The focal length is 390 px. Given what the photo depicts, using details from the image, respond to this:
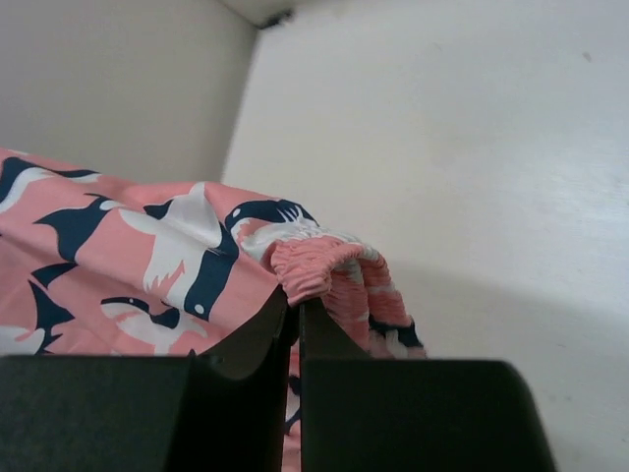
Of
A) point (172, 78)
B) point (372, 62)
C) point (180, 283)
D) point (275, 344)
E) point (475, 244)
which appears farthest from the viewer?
point (172, 78)

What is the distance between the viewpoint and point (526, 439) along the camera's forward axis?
29 mm

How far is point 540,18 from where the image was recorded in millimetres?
465

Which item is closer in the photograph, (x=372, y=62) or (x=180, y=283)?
(x=180, y=283)

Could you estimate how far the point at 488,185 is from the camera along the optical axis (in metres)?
0.475

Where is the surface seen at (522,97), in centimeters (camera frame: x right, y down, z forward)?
(25.3, -17.6, 46.4)

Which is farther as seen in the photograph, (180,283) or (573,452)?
(573,452)

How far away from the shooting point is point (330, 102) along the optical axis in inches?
27.35

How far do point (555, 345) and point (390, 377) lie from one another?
45.4 cm

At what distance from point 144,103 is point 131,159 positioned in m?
0.127

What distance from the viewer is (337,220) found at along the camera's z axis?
2.097 ft

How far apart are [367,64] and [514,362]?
0.507 meters

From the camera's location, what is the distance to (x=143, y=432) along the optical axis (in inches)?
1.16

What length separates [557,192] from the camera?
0.422 meters

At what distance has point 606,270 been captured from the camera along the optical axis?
38.1 centimetres

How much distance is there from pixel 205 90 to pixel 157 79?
0.389ft

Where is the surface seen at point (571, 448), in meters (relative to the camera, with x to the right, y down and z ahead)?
(0.255, 0.205, 0.378)

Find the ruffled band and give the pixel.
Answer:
(324, 265)
